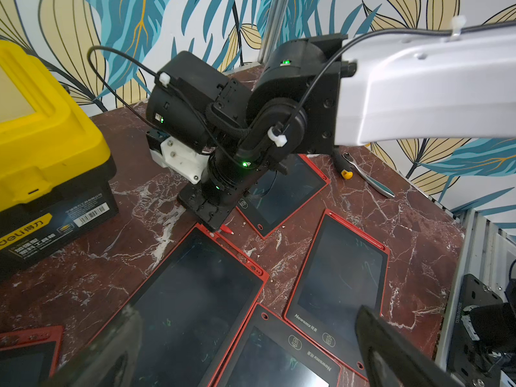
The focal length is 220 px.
How far across, left or right, is the large tablet at (339, 282) from the jaws?
[1] 15.7 centimeters to the left
[2] 15.7 centimeters to the right
Answer: [2]
By how much should the gripper move forward to bring its tips level with the large tablet at (339, 282)?
[1] 44.7 centimeters
[2] 30.1 centimeters
[3] 66.4 centimeters
[4] 20.3 centimeters
Answer: [4]
